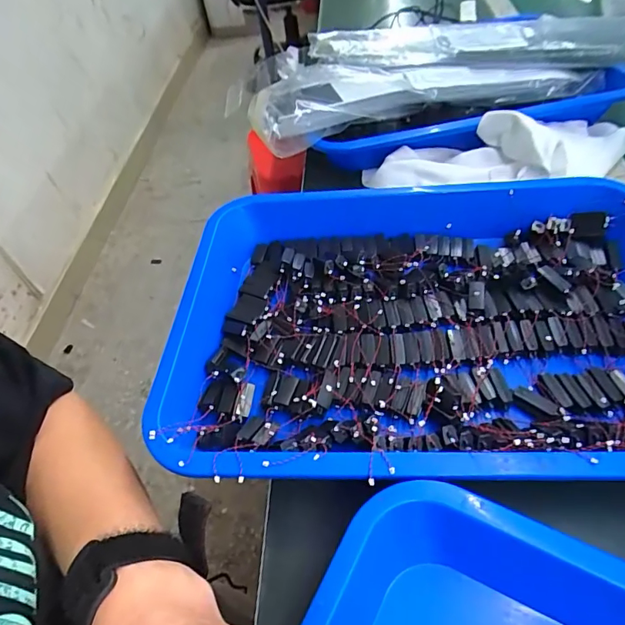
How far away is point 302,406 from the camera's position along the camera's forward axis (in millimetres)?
317

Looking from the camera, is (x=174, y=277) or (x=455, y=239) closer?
(x=455, y=239)

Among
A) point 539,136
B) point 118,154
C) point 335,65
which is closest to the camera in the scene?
point 539,136

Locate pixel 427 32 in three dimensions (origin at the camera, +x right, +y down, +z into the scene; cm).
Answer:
(13.7, -33.2, 56.4)

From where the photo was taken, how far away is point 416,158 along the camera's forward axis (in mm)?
483

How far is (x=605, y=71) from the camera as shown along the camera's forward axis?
1.746 ft

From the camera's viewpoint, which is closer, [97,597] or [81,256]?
[97,597]

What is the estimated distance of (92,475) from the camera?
27.9 cm

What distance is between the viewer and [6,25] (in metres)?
1.367

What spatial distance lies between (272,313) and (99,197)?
4.671ft

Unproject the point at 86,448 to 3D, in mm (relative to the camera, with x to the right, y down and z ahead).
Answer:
(-143, 86, 297)

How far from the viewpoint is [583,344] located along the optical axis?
1.066ft

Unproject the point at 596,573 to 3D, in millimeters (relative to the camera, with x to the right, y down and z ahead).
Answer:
(130, 120, 207)

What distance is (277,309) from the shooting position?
0.377 metres

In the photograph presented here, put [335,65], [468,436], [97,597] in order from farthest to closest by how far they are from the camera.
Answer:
1. [335,65]
2. [468,436]
3. [97,597]

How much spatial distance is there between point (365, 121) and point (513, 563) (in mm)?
428

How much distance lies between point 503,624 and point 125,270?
1.535 meters

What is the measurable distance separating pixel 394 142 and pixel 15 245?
1.206m

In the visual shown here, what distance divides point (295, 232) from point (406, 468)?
10.05 inches

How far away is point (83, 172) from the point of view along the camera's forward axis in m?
1.527

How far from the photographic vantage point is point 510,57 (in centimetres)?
51.4

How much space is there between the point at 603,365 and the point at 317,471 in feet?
0.716

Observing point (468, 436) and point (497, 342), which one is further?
point (497, 342)
